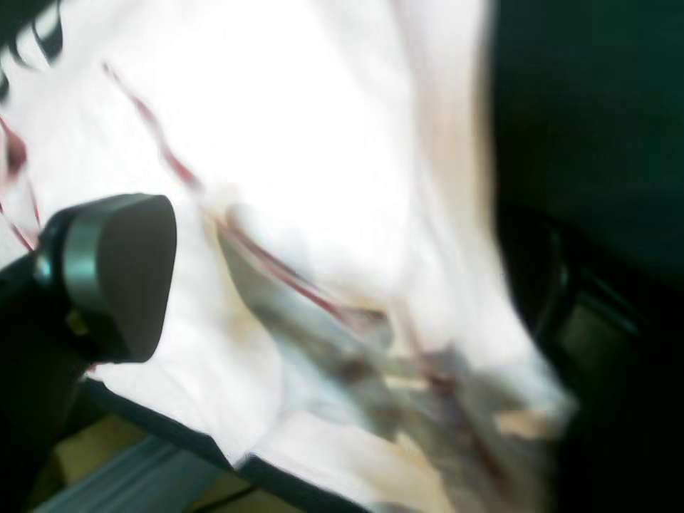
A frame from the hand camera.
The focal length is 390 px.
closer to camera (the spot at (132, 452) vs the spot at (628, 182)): spot at (628, 182)
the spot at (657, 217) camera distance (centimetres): 8.8
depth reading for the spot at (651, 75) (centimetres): 8.1
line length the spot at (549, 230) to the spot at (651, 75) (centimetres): 3.5
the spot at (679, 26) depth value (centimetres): 7.7
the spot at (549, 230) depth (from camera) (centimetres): 8.8
